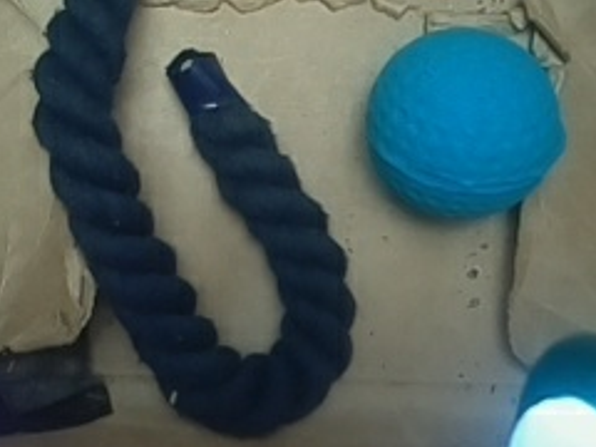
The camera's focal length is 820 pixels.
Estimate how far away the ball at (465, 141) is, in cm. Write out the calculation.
Actual size ≈ 4.1 cm
Opposite edges: (465, 28), (465, 219)
Apparent size = 219 - 28 = 191 px
Distance = focal length · actual size / apparent size = 820 · 4.1 / 191 = 17.6 cm
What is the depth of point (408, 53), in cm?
17.8
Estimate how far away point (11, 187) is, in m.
0.204
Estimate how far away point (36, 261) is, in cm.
20.1
